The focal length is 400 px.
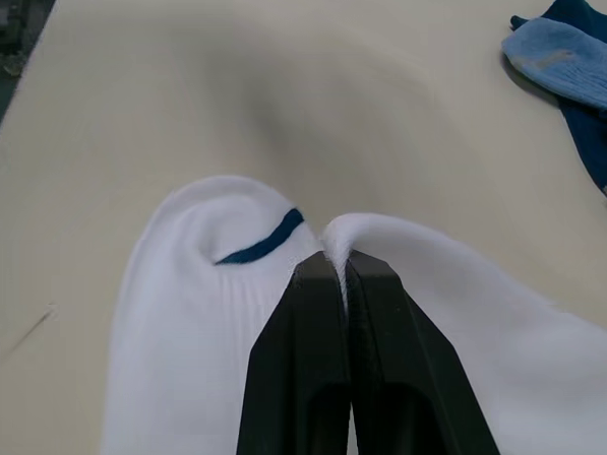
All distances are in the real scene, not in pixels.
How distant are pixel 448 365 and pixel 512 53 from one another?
246mm

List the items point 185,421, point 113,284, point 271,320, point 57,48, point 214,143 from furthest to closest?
point 57,48
point 214,143
point 113,284
point 185,421
point 271,320

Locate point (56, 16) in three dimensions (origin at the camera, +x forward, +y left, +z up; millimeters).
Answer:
(264, 168, 143)

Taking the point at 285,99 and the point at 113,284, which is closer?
the point at 113,284

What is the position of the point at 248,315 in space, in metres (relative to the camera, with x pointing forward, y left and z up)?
(0.143, 0.020, -0.031)

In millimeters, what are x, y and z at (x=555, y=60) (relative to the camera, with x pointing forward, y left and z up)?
(232, -150, 99)

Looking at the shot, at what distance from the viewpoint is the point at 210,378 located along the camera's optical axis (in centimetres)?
12.9

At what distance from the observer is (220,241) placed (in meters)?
0.160

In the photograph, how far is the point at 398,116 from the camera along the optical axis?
0.212 metres

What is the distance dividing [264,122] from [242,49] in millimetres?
70

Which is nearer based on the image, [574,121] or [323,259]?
[323,259]

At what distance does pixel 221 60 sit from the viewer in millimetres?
237

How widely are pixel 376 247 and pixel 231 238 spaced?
7.7cm

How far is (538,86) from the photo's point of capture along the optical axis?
0.777 feet

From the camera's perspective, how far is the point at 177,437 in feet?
0.392

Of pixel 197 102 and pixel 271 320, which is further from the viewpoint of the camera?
pixel 197 102

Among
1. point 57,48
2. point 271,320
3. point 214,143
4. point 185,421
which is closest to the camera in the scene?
point 271,320

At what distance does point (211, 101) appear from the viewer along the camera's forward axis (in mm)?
215

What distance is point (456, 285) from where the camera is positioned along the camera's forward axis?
0.114 metres

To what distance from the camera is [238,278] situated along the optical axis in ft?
0.495

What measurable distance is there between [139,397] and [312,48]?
211 millimetres

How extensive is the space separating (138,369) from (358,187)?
0.114m
